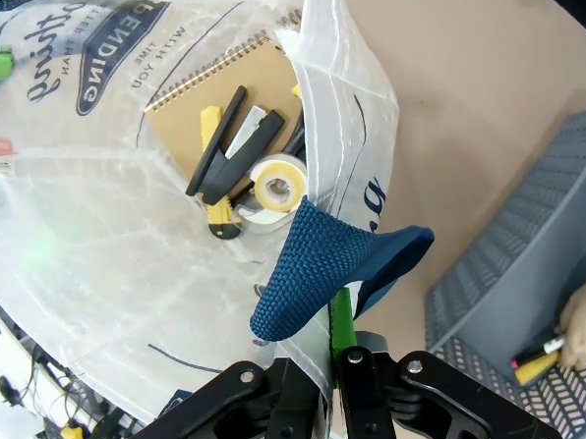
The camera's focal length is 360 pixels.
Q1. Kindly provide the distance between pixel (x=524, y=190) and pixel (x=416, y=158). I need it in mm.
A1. The direct distance between pixel (x=524, y=190) and pixel (x=416, y=158) works out to 114 millimetres.

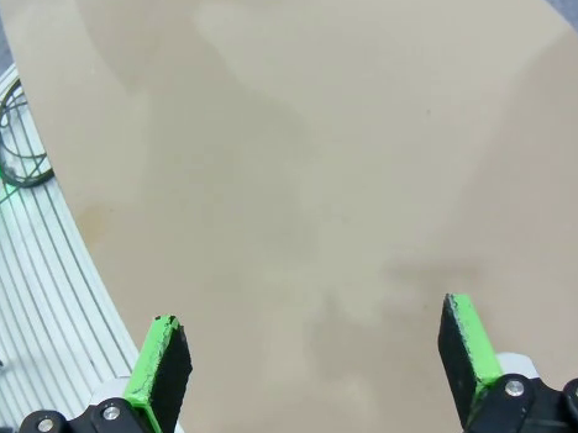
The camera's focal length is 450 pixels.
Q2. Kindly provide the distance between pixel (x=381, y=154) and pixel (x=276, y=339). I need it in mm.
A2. The direct distance between pixel (x=381, y=154) and pixel (x=276, y=339) works out to 202 millimetres.

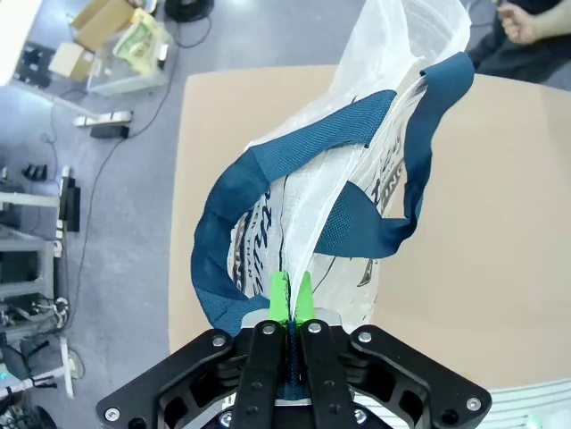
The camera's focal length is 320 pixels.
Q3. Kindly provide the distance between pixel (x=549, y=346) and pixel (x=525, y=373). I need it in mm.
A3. The direct distance between pixel (x=549, y=346) and pixel (x=525, y=373) works out to 70 millimetres.

